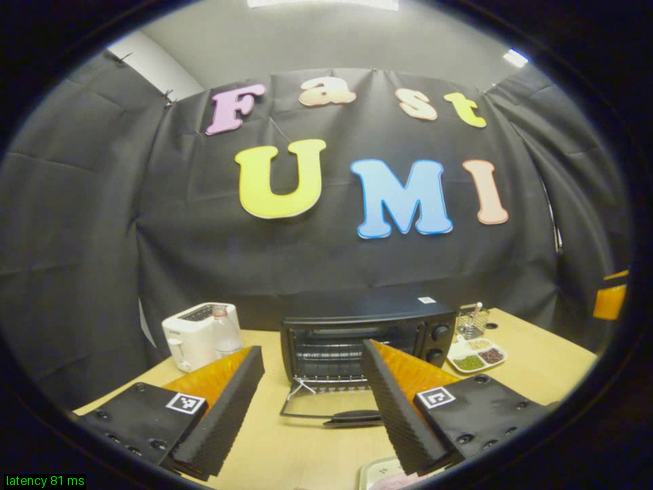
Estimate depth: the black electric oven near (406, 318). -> 37.3 cm
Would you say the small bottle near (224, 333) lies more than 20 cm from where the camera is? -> Yes
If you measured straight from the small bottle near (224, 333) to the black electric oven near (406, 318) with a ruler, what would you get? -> 38.7 cm
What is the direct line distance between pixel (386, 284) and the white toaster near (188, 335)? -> 63.4 cm
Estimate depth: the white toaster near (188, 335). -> 39.8 cm
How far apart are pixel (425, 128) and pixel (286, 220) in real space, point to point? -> 78.9 cm
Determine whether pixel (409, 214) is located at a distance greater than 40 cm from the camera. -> Yes
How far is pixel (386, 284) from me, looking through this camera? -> 73.3 cm
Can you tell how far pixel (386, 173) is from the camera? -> 75.9 cm
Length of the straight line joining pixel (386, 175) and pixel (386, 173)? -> 0.6 cm
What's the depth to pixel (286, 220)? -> 74.3 cm
